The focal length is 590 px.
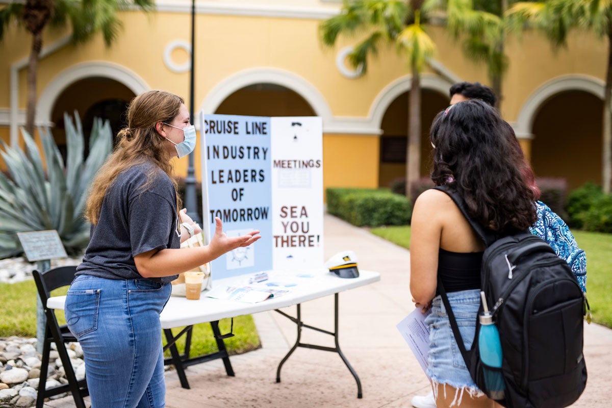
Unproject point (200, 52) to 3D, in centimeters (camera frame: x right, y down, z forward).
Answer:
(-292, -418, 1616)

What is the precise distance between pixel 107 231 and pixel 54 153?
6303mm

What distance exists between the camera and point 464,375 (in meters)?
2.13

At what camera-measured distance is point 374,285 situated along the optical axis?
755cm

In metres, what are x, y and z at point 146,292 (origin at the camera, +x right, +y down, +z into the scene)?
(-0.60, 0.33, 2.21)

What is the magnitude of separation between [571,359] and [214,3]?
1566 centimetres

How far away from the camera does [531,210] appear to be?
2143 millimetres

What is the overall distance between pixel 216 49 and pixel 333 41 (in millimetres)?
3406

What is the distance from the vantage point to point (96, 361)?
2166 millimetres

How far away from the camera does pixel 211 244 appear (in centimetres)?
210

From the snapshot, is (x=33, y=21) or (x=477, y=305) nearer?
(x=477, y=305)

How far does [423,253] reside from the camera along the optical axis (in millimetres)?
2123

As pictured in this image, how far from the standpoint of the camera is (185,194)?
12.6 metres

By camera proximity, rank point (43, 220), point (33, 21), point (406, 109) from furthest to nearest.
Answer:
point (406, 109) → point (33, 21) → point (43, 220)

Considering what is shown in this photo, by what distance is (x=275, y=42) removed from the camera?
54.0 feet

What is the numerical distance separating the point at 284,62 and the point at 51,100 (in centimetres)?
644

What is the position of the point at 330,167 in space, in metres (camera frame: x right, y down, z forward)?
(0.72, -1.06, 17.03)

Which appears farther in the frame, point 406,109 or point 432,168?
point 406,109

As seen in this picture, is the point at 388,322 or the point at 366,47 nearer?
the point at 388,322

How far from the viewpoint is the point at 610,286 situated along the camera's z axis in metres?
7.18

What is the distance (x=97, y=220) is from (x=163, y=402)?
87 centimetres

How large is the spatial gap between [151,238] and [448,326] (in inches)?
44.5

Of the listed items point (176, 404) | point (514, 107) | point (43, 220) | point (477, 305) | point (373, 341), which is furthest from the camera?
point (514, 107)
